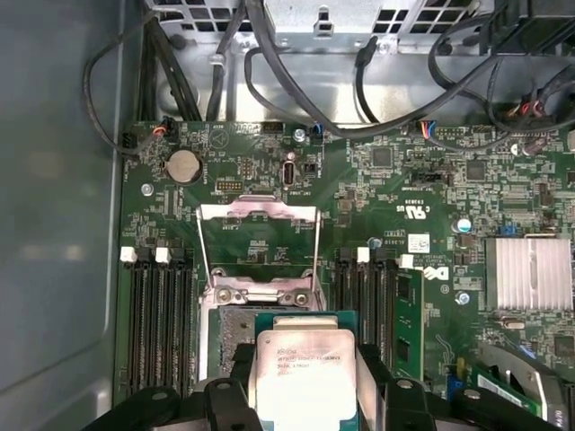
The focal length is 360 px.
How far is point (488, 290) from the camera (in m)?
0.212
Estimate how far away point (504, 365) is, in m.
0.169
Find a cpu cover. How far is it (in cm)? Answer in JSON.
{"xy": [258, 212], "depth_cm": 21.6}
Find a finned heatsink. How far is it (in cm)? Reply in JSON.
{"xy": [526, 275], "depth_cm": 20.4}
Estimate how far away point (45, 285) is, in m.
0.159
